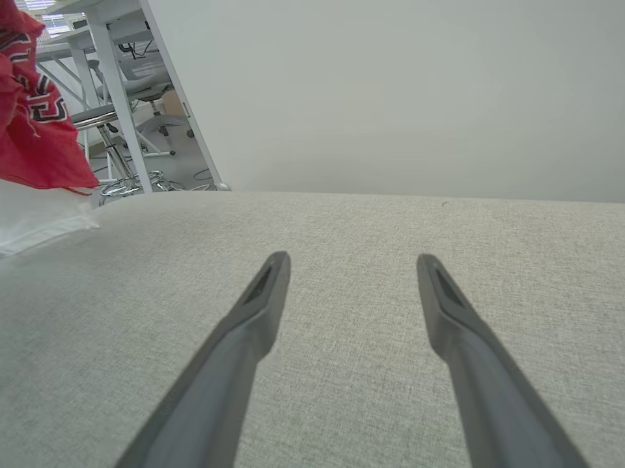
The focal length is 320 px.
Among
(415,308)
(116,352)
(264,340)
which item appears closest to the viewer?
(264,340)

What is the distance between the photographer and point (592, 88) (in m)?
0.375

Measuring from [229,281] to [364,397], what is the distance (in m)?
0.160

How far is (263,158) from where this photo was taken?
75.4 centimetres

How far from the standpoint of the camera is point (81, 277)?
35.7cm

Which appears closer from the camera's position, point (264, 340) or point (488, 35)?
point (264, 340)

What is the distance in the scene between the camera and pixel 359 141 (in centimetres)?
59.8

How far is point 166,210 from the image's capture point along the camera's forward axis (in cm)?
47.7

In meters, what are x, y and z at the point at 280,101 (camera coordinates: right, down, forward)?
(-0.063, -0.264, 0.641)

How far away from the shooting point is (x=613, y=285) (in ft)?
0.630

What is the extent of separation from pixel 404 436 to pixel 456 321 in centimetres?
10.7

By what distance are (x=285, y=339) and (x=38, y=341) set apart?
22.8 centimetres

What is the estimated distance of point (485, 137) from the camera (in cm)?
47.9

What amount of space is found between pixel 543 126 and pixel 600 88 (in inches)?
3.05

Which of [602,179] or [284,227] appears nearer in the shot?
[284,227]

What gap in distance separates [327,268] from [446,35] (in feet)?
1.288

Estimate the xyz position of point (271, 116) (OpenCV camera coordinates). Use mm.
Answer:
(-83, -246, 671)

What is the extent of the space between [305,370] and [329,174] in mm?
532

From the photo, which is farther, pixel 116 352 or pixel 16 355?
pixel 16 355

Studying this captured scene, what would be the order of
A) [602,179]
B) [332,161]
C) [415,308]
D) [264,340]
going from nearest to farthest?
1. [264,340]
2. [415,308]
3. [602,179]
4. [332,161]

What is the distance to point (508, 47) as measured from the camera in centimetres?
40.0

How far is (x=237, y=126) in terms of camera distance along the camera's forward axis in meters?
0.739

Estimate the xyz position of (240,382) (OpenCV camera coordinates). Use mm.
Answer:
(-15, 32, 70)
